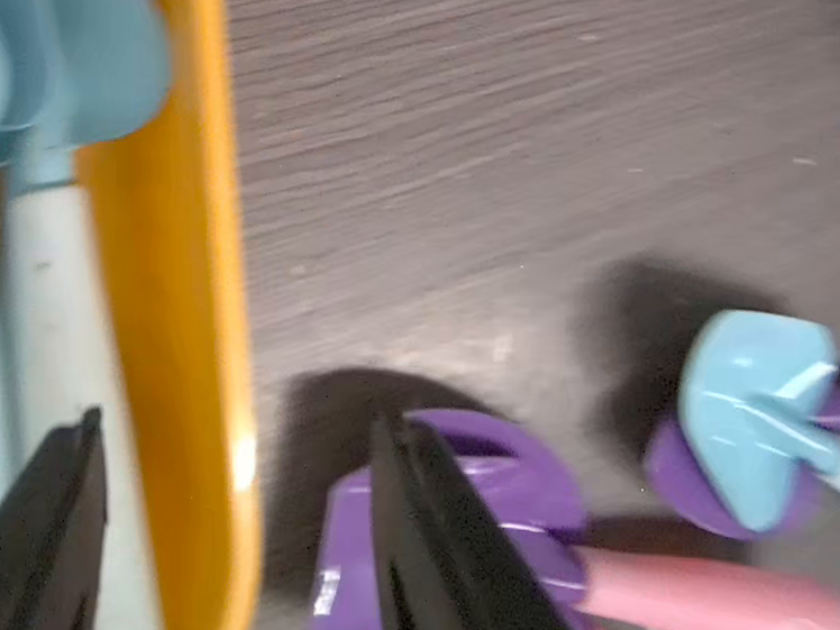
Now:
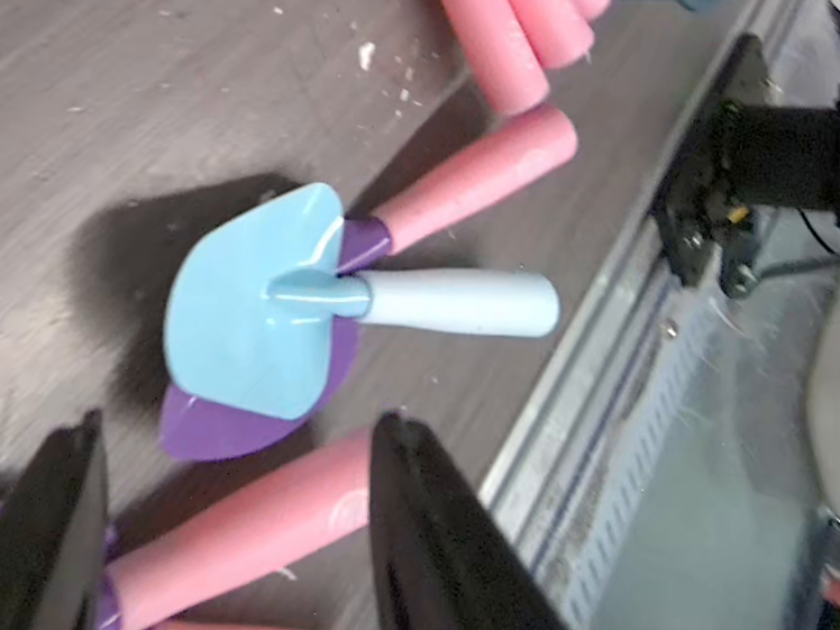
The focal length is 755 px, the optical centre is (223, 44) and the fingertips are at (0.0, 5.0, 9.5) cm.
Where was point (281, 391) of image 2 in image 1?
[740, 497]
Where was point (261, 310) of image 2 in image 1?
[735, 414]
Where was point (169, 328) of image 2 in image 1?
[686, 389]
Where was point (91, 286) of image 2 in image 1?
[611, 314]
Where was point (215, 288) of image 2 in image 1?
[721, 364]
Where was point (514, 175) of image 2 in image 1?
out of view
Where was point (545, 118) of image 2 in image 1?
out of view
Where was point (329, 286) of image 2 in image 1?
[802, 427]
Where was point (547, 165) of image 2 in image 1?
out of view
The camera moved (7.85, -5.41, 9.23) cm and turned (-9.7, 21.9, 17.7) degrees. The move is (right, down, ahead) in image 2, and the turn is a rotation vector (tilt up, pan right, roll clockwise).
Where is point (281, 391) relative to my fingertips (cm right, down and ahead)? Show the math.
In image 1: (740, 497)
Lens distortion: small
With the camera's turn undone = (740, 497) rotated by (9.7, -21.9, -17.7) degrees = (442, 183)
Disparity in y = 183 − 391 = -208 px
Pixels from centre = 183 − 44 = 139 px
Depth = (focal length × move down − pixels from centre × move ahead) ÷ disparity = (755 × (-5.41) − 139 × 9.23) ÷ (-208) = (-4084.55 − 1282.97) ÷ (-208) = -5367.52 ÷ (-208) = 25.8 cm
Right of the camera ≈ 2.0 cm
Down from the camera ≈ 11.1 cm
From the fingertips = (right, down, depth) − fingertips = (2.0, 11.1, 25.8) − (0.0, 5.0, 9.5) = (2.0, 6.1, 16.3) cm
Between the fingers? no
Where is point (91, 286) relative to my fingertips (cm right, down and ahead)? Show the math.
In image 1: (611, 314)
Lens distortion: small
With the camera's turn undone = (611, 314) rotated by (9.7, -21.9, -17.7) degrees = (324, 85)
Disparity in x = 324 − 91 = 233 px
Pixels from centre = 324 − 223 = 101 px
Depth = (focal length × move right − pixels from centre × move ahead) ÷ disparity = (755 × 7.85 − 101 × 9.23) ÷ 233 = (5926.75 − 932.23) ÷ 233 = 4994.52 ÷ 233 = 21.4 cm
Right of the camera ≈ -3.8 cm
Down from the camera ≈ 6.5 cm
From the fingertips = (right, down, depth) − fingertips = (-3.8, 6.5, 21.4) − (0.0, 5.0, 9.5) = (-3.8, 1.5, 11.9) cm
Between the fingers? no
